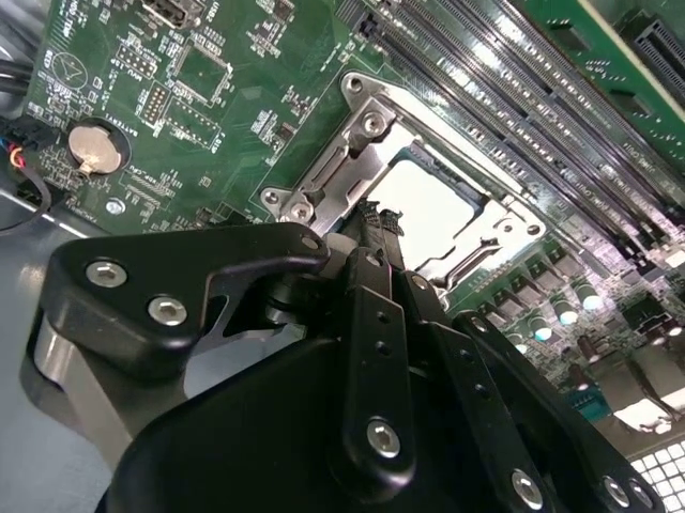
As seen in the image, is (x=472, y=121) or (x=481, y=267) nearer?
(x=472, y=121)

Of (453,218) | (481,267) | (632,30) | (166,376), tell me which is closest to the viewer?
(166,376)

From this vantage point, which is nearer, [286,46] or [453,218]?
[286,46]

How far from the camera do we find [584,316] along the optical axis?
202mm

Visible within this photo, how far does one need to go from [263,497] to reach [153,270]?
0.043 meters

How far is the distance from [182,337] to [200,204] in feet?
0.400

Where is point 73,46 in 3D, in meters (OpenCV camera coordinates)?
(-0.093, -0.073, 0.146)

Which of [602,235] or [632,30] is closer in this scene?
[632,30]

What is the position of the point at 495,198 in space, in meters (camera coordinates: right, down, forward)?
(0.060, -0.022, 0.164)

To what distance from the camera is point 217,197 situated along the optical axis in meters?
0.177

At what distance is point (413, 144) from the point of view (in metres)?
0.153

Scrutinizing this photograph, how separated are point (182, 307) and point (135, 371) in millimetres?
12

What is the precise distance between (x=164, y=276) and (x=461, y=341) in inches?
2.58

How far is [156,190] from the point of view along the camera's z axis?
178mm

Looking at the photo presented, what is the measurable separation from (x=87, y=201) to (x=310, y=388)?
0.158 metres

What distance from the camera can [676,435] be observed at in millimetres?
195

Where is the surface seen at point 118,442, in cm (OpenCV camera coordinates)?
(-3.3, 2.8, 6.3)

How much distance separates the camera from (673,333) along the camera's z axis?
0.620 feet

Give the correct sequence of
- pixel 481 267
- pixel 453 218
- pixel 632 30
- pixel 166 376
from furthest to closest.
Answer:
pixel 481 267, pixel 453 218, pixel 632 30, pixel 166 376

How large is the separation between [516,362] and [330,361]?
5.3 centimetres

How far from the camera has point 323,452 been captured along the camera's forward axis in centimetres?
6.4

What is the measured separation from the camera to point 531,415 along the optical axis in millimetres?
95

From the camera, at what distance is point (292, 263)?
0.102 m
